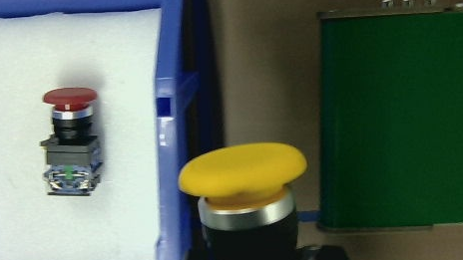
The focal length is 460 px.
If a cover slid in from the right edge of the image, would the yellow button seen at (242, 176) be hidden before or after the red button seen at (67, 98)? Before.
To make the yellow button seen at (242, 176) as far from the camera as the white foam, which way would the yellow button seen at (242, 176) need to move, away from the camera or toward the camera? Away from the camera.
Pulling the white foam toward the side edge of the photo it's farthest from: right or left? Right.
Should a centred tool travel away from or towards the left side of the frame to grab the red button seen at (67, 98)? Towards.
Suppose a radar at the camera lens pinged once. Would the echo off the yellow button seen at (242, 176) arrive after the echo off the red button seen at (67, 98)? No.
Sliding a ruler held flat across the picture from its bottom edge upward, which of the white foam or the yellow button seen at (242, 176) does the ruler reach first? The white foam.
